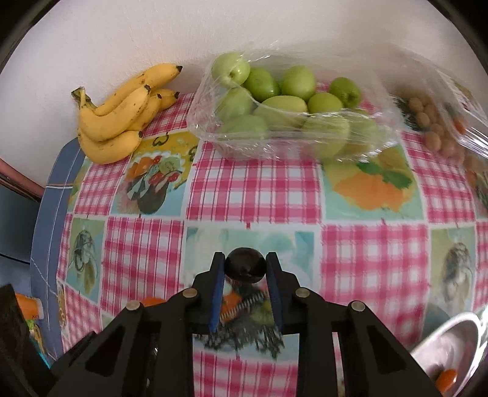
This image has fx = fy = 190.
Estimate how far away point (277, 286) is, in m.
0.087
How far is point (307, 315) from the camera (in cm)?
6.3
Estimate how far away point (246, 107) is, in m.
0.143
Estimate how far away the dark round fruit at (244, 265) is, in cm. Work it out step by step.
Actual size ≈ 2.2 cm
Edge pixels: (242, 281), (248, 247)
Size in pixels = sqrt((248 - 242)^2 + (281 - 247)^2) = 35 px
Distance from the camera = focal length * actual size / size in pixels = 190 * 2.2 / 35 = 11.9 cm
